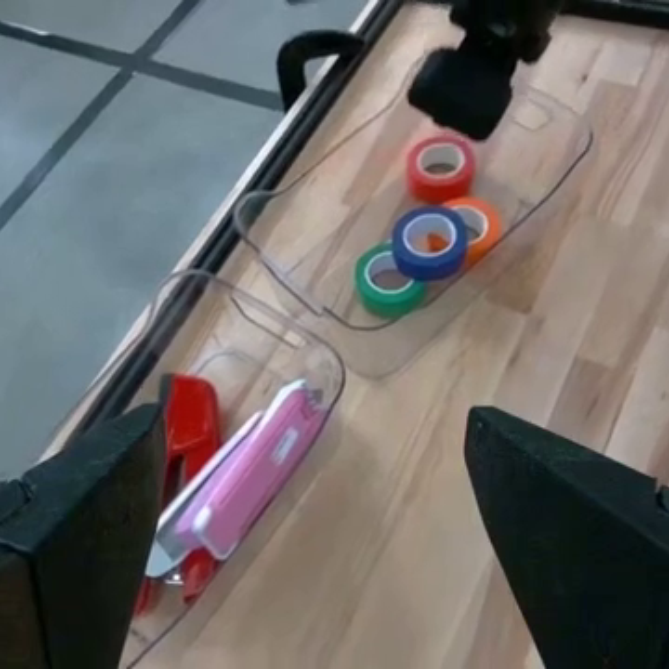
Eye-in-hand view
Width-wise, the pink stapler at pixel (216, 519) comes in at 4.1 centimeters.
Of the pink stapler at pixel (216, 519) and the green roll at pixel (391, 303), the one sitting further away is the green roll.
